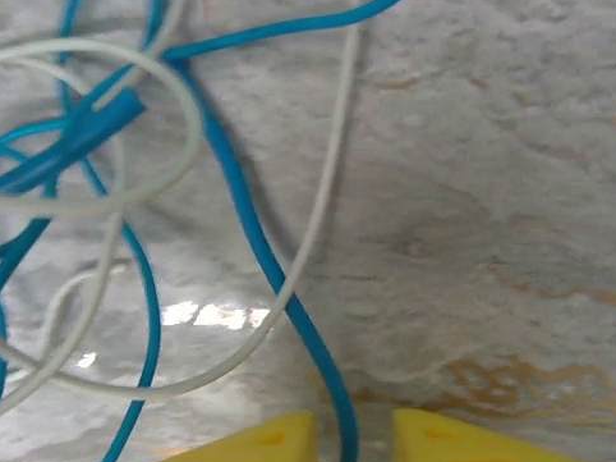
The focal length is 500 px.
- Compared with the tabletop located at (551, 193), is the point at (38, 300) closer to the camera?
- No.
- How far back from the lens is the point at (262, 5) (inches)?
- About 3.2 inches from the camera.
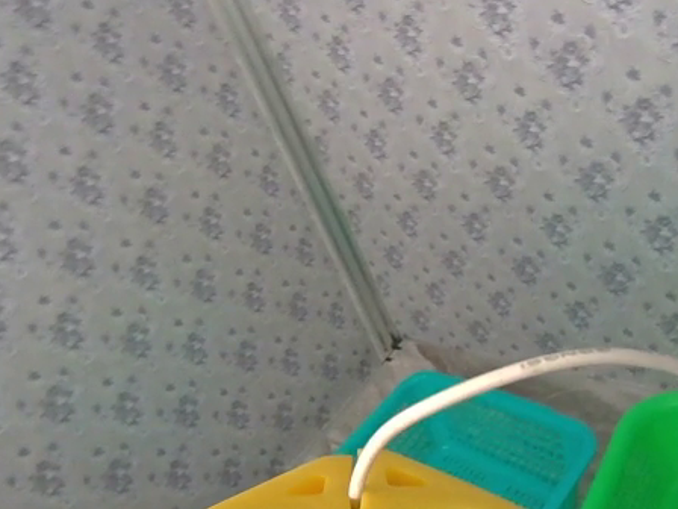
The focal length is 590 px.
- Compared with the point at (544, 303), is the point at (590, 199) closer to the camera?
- Yes.
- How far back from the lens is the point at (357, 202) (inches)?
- About 35.8 inches from the camera.
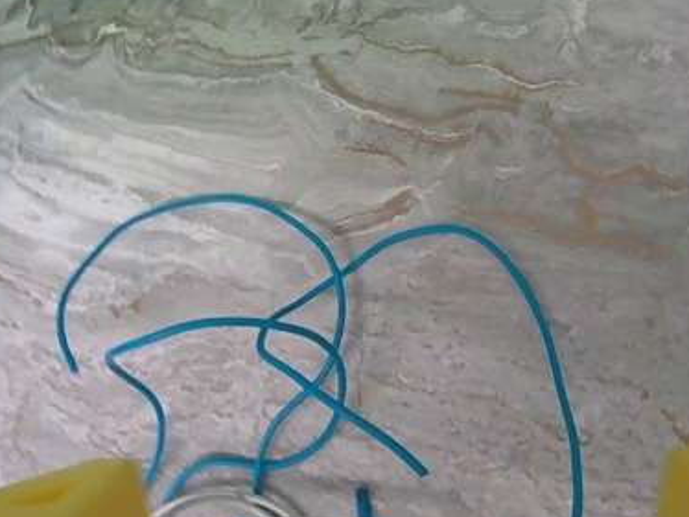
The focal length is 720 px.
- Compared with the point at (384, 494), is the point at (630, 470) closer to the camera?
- Yes.
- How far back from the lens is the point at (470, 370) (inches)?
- About 6.6 inches from the camera.
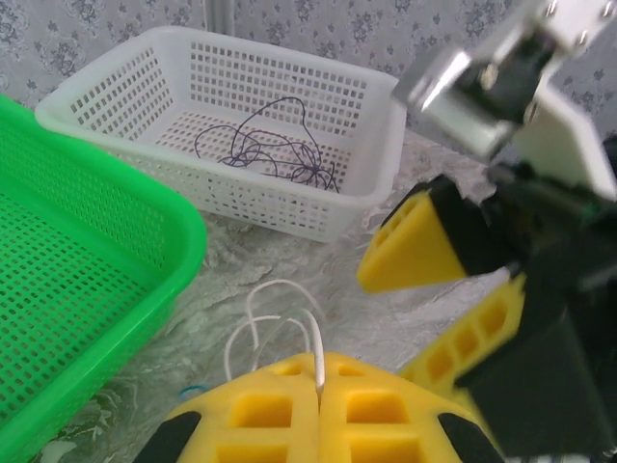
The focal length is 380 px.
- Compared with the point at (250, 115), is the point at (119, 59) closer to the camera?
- Yes.
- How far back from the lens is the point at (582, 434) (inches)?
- About 4.4 inches from the camera.
